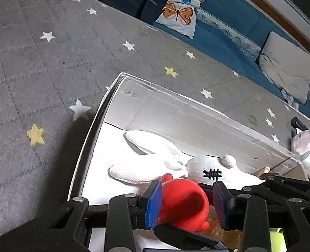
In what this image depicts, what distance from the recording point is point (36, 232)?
2.59 inches

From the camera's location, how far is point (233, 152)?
27.4cm

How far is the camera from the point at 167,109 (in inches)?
9.17

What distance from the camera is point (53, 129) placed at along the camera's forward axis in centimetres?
21.7

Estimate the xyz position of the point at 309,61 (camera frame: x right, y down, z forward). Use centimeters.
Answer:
(134.2, -58.8, 166.4)

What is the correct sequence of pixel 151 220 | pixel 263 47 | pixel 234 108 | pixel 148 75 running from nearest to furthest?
pixel 151 220 < pixel 148 75 < pixel 234 108 < pixel 263 47

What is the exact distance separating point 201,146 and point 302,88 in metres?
1.932

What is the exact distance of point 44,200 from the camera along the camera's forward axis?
17.3cm

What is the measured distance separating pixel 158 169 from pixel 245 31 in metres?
1.808

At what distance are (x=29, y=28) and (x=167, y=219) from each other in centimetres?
31.0

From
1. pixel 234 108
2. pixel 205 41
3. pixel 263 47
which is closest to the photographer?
pixel 234 108

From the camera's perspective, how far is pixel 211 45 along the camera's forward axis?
1.455m

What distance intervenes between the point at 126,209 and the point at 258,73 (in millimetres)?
1742

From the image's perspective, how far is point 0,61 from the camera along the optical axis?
22.7 centimetres

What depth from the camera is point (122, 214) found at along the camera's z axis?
0.084m

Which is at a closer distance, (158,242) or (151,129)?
(158,242)

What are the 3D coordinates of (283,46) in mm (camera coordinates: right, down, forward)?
(1039, -666, 1626)

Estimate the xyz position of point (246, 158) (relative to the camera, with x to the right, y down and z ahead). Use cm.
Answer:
(11.7, 4.2, 28.1)

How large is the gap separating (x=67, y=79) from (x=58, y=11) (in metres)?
0.167

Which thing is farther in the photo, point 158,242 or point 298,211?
point 158,242

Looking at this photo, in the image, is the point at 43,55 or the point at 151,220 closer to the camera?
the point at 151,220

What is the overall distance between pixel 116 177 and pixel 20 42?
22.1 cm

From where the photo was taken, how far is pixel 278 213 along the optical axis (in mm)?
82
